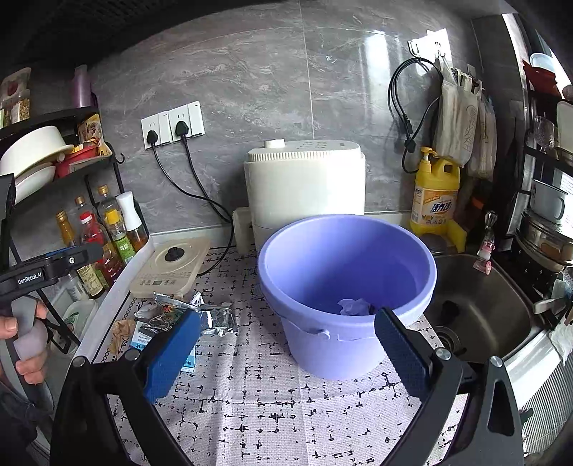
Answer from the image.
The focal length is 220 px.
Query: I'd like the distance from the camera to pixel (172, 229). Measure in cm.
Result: About 58.9 cm.
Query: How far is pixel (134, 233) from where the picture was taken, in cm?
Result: About 50.6 cm.
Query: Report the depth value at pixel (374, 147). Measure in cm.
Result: About 48.2 cm.
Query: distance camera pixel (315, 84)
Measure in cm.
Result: About 40.4 cm.
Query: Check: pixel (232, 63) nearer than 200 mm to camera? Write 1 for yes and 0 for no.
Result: 0
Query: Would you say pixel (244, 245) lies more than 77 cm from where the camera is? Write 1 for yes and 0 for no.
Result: 0
